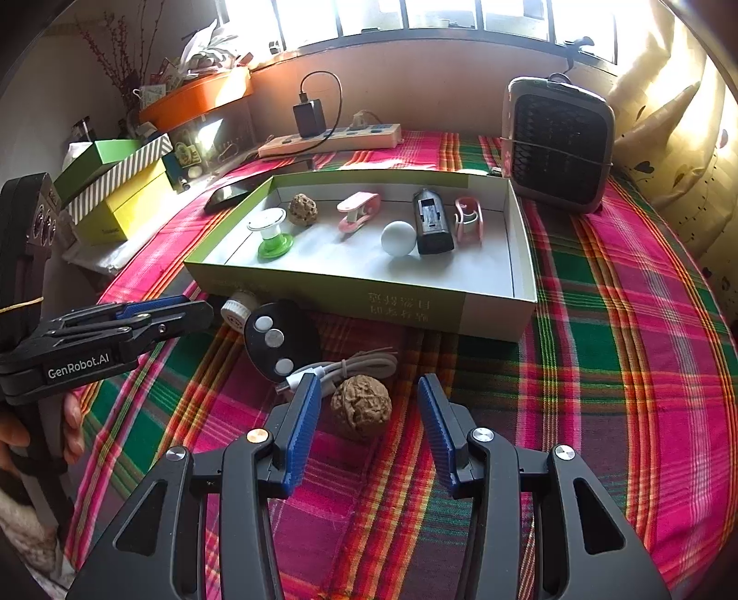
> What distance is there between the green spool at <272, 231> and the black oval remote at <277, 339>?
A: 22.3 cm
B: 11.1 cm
B: 11.1 cm
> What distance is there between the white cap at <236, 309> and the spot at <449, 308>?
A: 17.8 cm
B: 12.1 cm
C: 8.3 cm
B: 12.1 cm
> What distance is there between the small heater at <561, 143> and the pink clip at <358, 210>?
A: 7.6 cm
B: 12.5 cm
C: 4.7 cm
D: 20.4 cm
D: 20.4 cm
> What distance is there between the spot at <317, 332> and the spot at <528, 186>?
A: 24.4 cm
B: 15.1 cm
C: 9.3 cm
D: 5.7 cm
A: 24.4 cm
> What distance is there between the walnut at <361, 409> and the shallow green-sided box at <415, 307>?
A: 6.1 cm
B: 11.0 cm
A: 6.1 cm
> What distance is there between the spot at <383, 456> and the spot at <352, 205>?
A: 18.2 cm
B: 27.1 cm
A: 18.2 cm
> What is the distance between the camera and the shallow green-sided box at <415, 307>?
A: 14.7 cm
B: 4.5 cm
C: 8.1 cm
A: 14.7 cm
